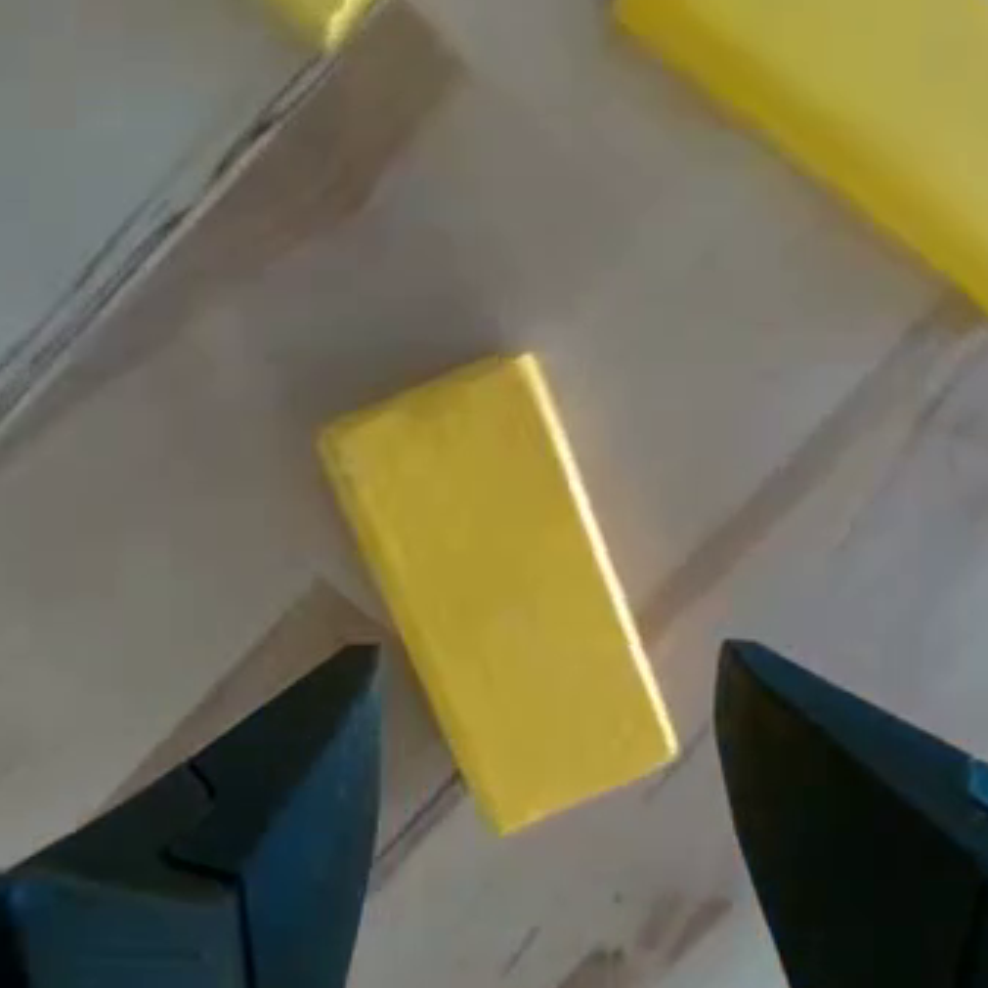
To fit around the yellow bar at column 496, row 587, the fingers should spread 29 mm.
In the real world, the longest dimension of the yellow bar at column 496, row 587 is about 61 mm.
